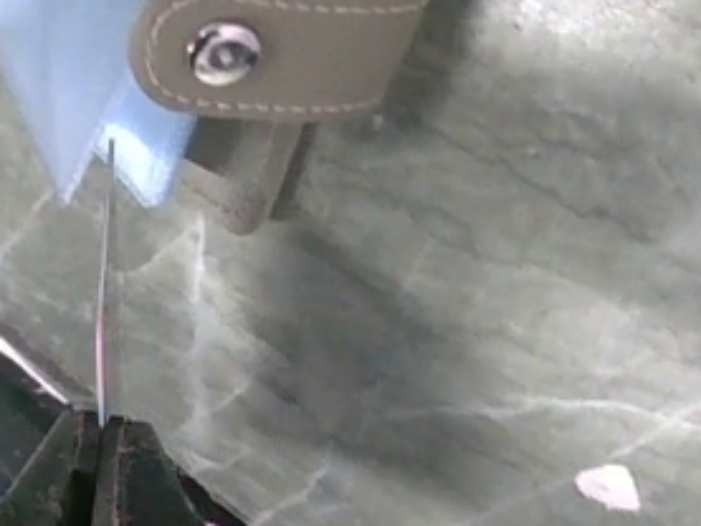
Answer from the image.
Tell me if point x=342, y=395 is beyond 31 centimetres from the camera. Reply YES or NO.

NO.

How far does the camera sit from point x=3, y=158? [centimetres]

Somewhere near 23.8 centimetres.

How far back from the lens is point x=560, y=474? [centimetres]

18.9 centimetres.

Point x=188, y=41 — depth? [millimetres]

Its depth is about 141 millimetres.

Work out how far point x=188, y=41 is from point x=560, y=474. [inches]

Best guess: 3.8 inches.

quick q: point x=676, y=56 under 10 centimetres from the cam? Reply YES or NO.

NO.

